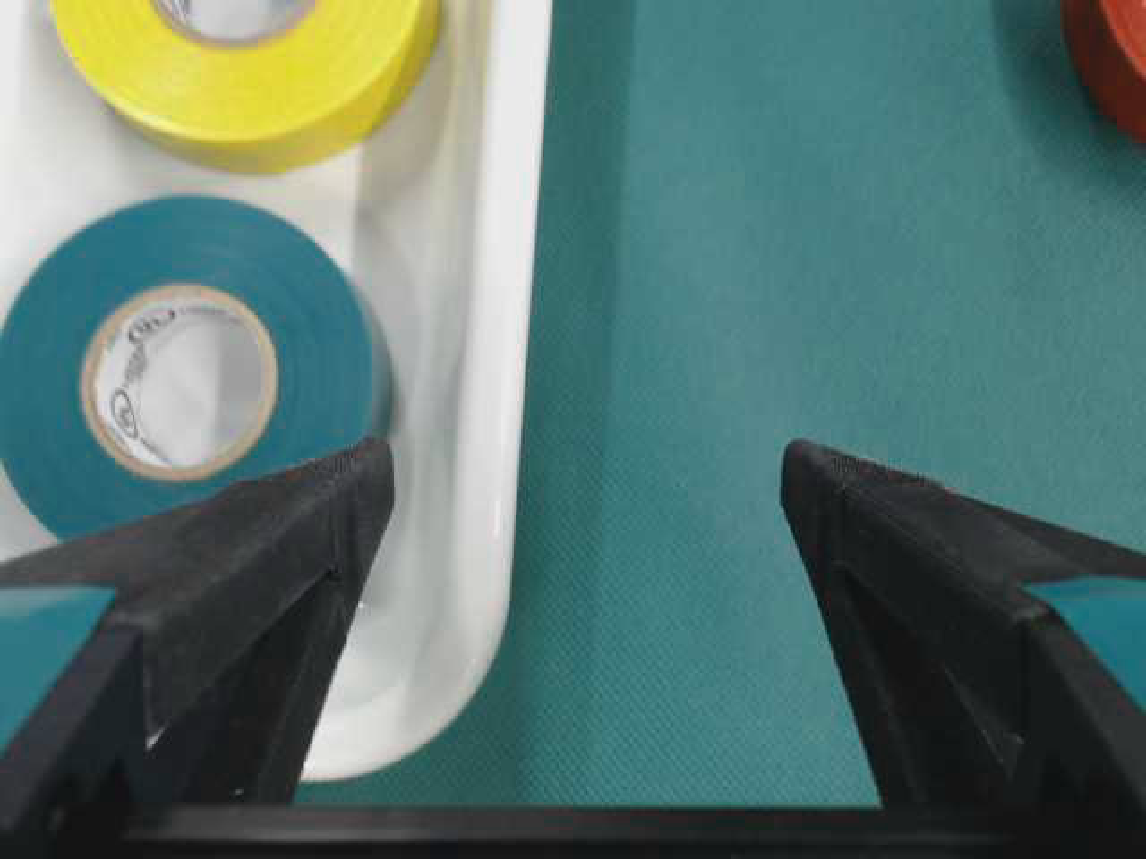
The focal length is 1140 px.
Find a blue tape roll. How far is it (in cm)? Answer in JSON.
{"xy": [228, 246], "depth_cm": 21.5}
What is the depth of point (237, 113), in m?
0.218
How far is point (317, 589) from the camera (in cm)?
14.2
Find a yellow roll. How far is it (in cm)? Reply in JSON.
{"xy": [269, 106], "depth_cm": 21.8}
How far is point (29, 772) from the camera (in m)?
0.076
